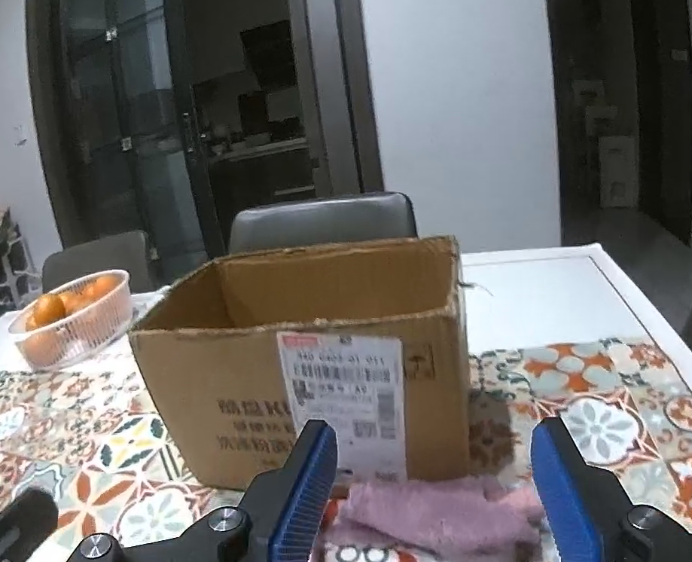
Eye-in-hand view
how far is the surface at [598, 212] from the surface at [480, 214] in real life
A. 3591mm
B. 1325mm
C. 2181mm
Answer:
C
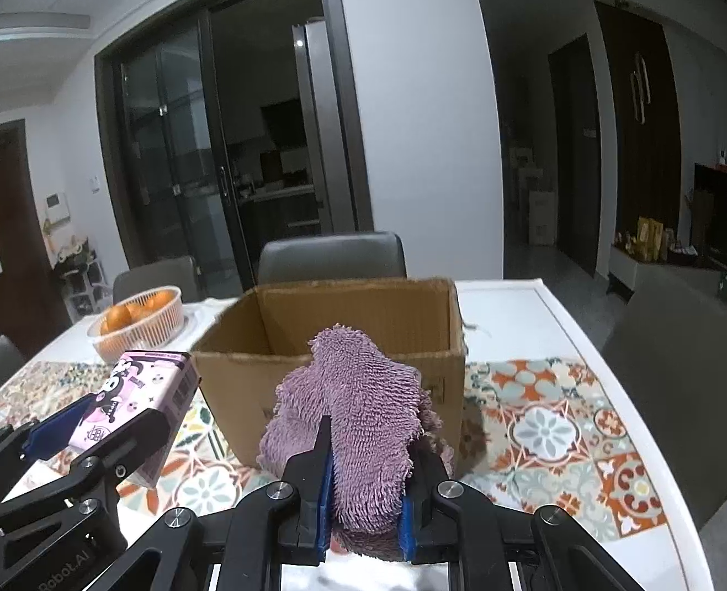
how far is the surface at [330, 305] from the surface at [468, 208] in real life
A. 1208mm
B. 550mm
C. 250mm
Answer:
A
